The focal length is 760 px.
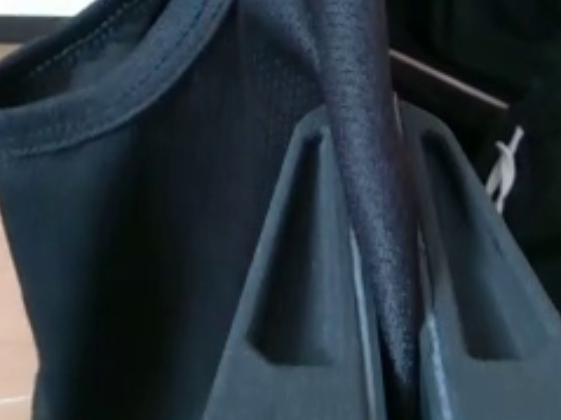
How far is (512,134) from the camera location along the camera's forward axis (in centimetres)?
50.9

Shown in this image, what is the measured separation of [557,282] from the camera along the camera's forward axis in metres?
0.583

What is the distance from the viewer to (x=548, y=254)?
0.564 meters

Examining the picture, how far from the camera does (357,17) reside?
0.363ft

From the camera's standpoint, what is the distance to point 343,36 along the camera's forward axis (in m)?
0.113

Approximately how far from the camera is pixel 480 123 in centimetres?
55.3
